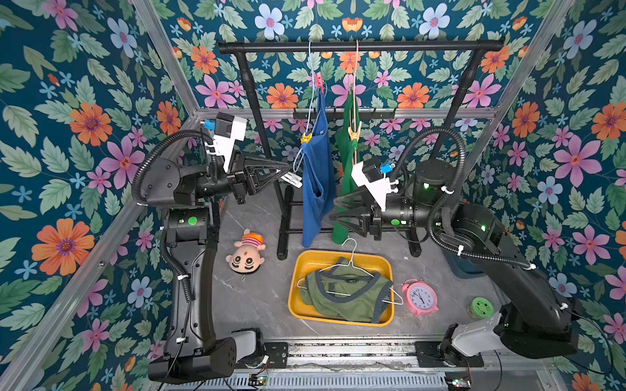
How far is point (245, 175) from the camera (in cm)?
42.9
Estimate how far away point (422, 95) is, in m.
0.909
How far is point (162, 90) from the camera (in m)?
0.793
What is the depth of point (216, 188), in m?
0.428
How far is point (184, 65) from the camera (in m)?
0.828
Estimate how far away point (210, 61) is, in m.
0.811
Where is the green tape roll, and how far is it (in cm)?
(484, 309), 79.5 cm
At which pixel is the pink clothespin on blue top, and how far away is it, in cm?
(319, 77), 85.6 cm
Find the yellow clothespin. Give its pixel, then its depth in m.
(305, 138), 0.588 m
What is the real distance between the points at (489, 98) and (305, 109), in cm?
71.2
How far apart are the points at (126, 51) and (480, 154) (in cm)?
132.6
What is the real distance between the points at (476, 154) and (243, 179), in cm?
106.8
